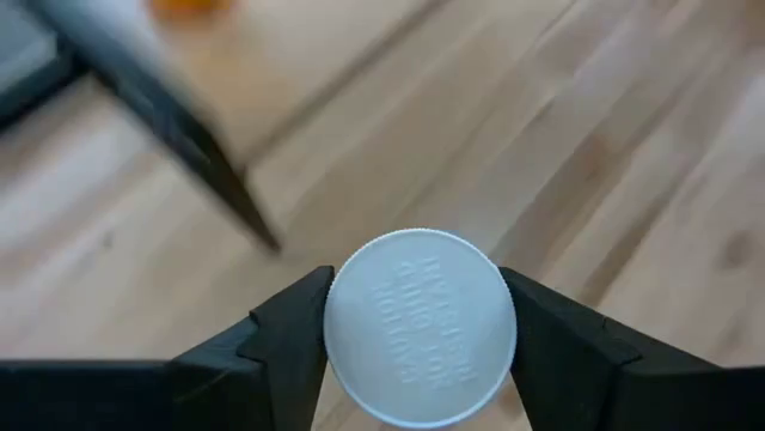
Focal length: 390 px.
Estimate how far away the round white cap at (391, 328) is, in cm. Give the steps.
Real size: about 4.5 cm
Edge pixels: (324, 328), (516, 328)
Size in pixels = 516 - 324 = 192 px
Distance from the camera = focal length * real size / size in pixels = 390 * 4.5 / 192 = 9.1 cm
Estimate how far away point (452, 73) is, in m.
0.336
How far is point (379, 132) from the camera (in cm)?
32.3
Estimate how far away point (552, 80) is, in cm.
33.9
